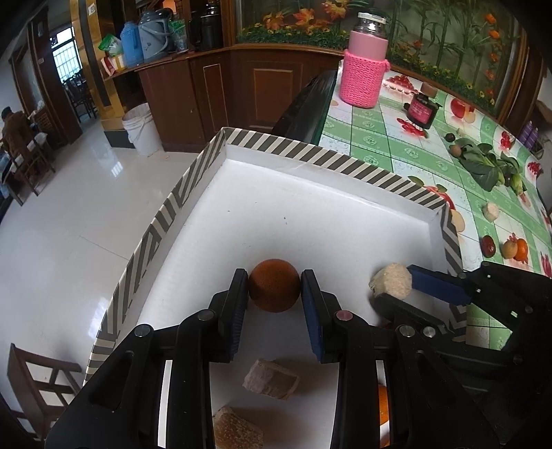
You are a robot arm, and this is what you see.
sensor-to-point (126, 193) distance ... 123.0 cm
sensor-to-orange fruit located at (274, 290) distance ... 10.8 cm
sensor-to-white tray located at (311, 221) distance ... 16.9 cm
